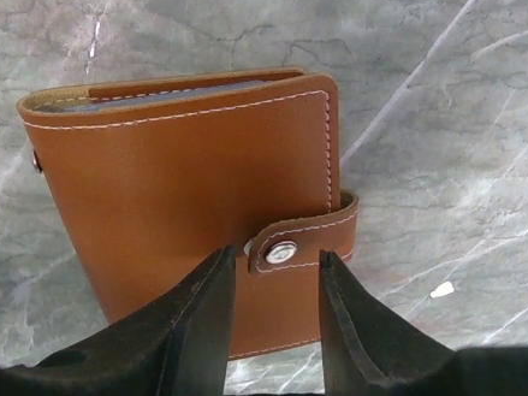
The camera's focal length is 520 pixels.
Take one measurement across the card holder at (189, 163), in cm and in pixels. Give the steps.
Actual size ≈ 8.2 cm
Opposite edges: (68, 230), (358, 203)
Size in the image = sqrt((358 - 68)^2 + (230 - 203)^2) = 291 px
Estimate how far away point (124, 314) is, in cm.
16.4
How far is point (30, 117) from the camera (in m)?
0.12
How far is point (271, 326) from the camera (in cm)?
17.0
